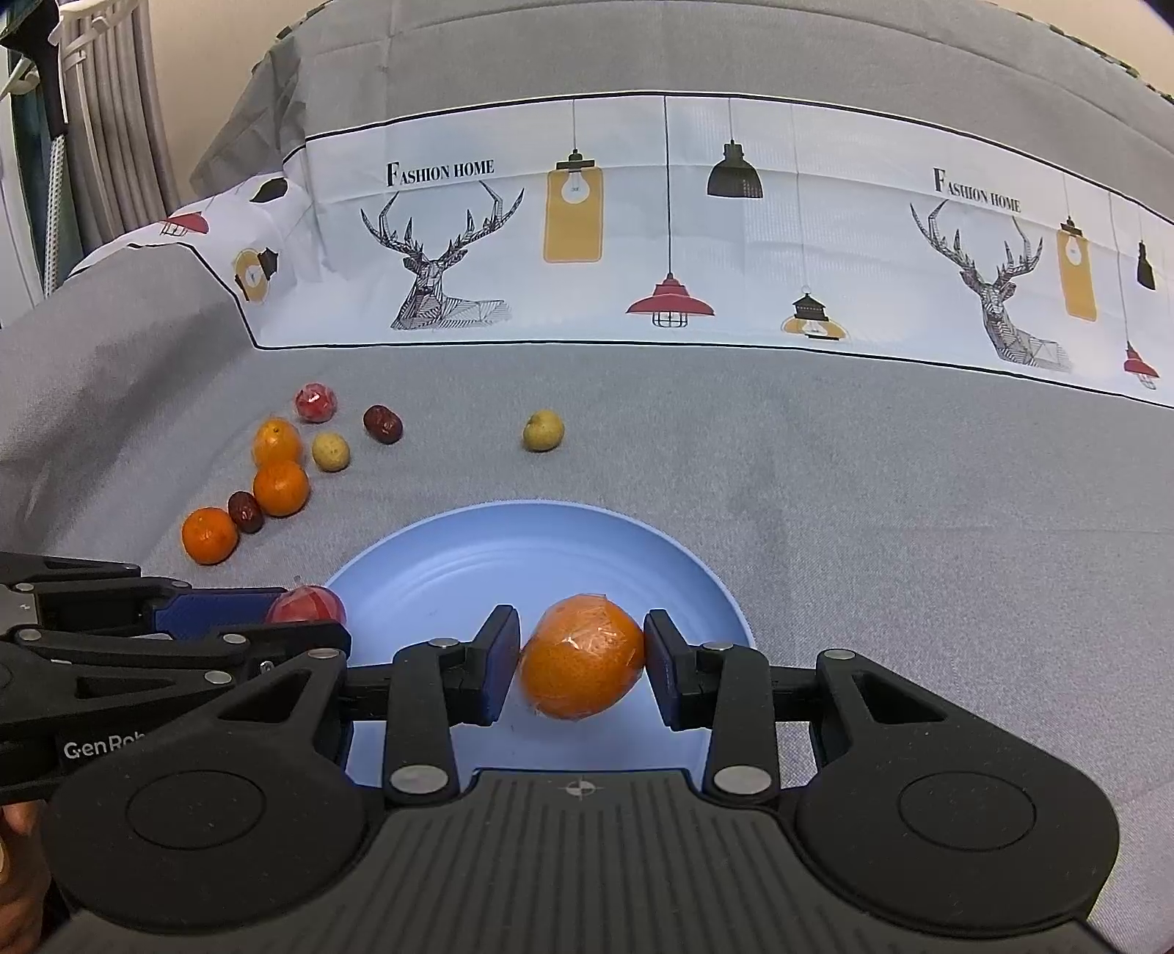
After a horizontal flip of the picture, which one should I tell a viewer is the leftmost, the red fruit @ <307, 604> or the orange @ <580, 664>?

the orange

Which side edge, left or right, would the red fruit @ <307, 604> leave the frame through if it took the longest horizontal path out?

right

